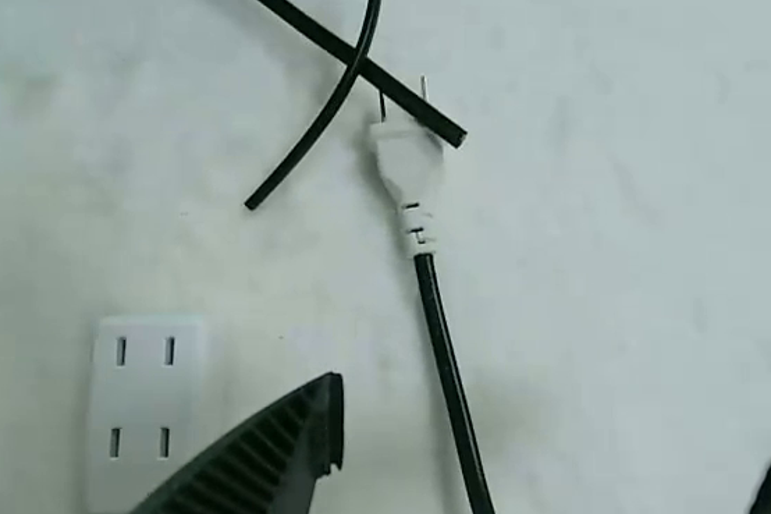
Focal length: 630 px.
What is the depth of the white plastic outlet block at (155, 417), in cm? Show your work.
True size ≈ 2.6 cm
Opposite edges: (89, 412), (195, 420)
Size in pixels = √((195 − 89)² + (420 − 412)²) = 106 px
Distance = focal length × true size / size in pixels = 630 × 2.6 / 106 = 15.5 cm
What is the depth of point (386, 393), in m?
0.171
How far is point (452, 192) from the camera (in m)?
0.184
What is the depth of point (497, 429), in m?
0.168
